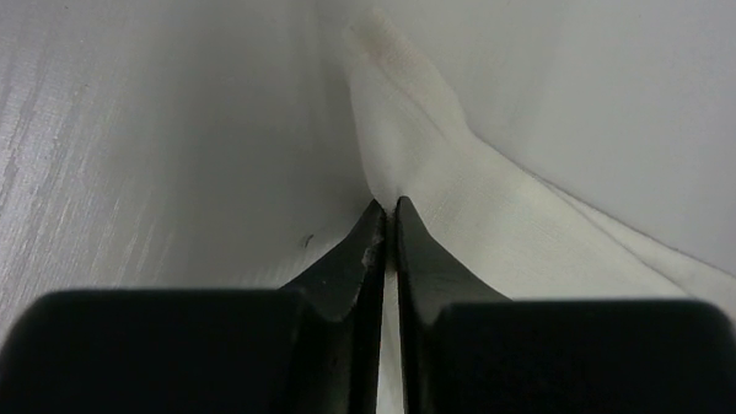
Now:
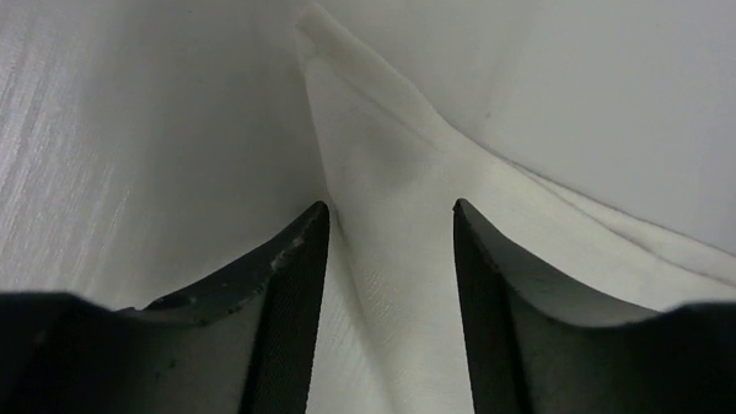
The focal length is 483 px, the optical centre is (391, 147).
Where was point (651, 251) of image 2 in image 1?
[655, 275]
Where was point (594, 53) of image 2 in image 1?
[567, 55]
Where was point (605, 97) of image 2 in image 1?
[585, 104]
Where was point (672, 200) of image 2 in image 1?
[675, 218]
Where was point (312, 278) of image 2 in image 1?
on the gripper
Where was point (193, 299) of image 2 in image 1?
on the gripper
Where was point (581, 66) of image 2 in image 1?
[554, 70]
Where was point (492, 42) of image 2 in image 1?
[443, 44]
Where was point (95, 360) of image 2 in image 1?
on the gripper
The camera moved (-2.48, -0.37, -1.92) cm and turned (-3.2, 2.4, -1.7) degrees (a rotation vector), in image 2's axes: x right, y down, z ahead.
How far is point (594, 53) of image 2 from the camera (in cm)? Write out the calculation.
Same point in image 1: (567, 55)
Lens distortion: small
Corrected for the turn = (567, 55) rotated by (3.2, -2.4, 1.7) degrees = (549, 33)
Disparity in x = 549 − 594 = -45 px
Pixels from centre = 549 − 391 = 158 px
Depth = (focal length × move right − pixels from centre × move ahead) / disparity = (483 × (-2.48) − 158 × (-1.92)) / (-45) = (-1197.84 − (-303.36)) / (-45) = -894.48 / (-45) = 19.9 cm
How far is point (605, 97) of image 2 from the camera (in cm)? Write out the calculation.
Same point in image 1: (585, 104)
Lens distortion: small
Corrected for the turn = (585, 104) rotated by (3.2, -2.4, 1.7) degrees = (565, 83)
Disparity in x = 565 − 605 = -40 px
Pixels from centre = 565 − 391 = 174 px
Depth = (focal length × move right − pixels from centre × move ahead) / disparity = (483 × (-2.48) − 174 × (-1.92)) / (-40) = (-1197.84 − (-334.08)) / (-40) = -863.76 / (-40) = 21.6 cm
